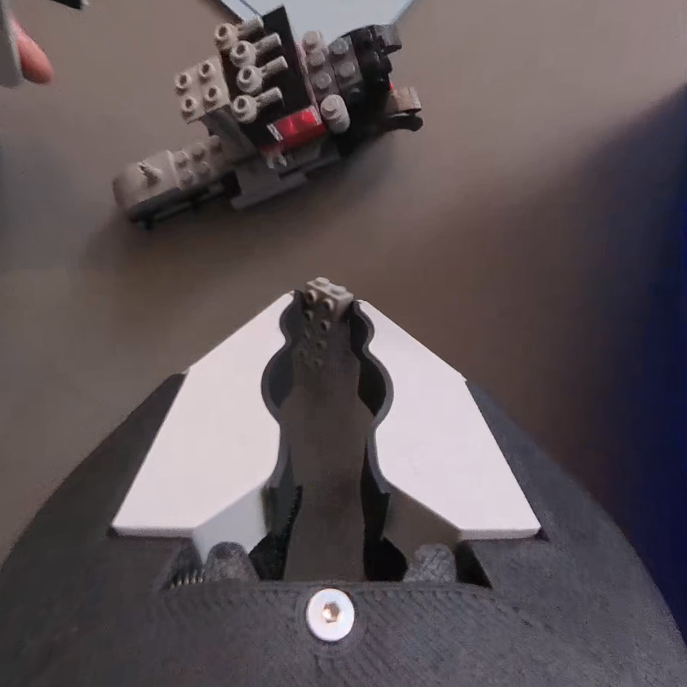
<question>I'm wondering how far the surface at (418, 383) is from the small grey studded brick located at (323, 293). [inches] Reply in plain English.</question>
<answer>Between the small grey studded brick located at (323, 293) and the surface at (418, 383), the distance is 2.3 in.</answer>
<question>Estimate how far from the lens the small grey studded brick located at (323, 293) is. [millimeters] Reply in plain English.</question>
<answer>The depth of the small grey studded brick located at (323, 293) is 142 mm.</answer>
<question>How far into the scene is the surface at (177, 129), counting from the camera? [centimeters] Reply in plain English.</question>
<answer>In this image, the depth of the surface at (177, 129) is roughly 18.0 cm.</answer>
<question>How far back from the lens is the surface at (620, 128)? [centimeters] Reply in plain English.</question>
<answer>The camera sees the surface at (620, 128) at a depth of 14.0 cm.</answer>
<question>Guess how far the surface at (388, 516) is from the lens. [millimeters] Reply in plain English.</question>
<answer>The surface at (388, 516) lies at roughly 73 mm from the camera.</answer>
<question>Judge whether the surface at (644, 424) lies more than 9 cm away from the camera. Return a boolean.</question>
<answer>true</answer>
